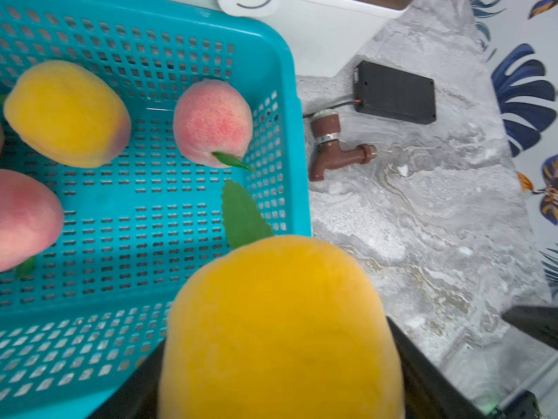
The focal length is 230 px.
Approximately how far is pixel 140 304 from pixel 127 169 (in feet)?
0.424

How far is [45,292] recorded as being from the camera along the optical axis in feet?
0.744

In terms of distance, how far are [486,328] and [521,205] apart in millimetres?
249

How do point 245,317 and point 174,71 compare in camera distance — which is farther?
point 174,71

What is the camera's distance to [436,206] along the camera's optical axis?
0.385 meters

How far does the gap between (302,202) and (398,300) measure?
0.258 metres

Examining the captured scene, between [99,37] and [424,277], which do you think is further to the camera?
[424,277]

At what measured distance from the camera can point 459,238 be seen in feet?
1.304

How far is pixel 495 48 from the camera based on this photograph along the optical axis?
1.624 feet

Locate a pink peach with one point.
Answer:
[2, 221]

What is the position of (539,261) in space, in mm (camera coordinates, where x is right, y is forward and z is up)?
(538, 466, -101)

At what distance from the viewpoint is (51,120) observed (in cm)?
17.3

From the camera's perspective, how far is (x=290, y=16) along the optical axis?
0.208 meters

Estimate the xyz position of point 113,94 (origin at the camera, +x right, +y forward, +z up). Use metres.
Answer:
(-0.142, 0.203, 0.093)

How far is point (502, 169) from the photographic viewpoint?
17.54 inches

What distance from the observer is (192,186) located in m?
0.269

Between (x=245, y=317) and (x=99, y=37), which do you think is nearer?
(x=245, y=317)

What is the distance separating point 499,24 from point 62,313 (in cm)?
87.9

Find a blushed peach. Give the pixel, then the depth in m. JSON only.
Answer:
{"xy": [212, 123], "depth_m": 0.201}
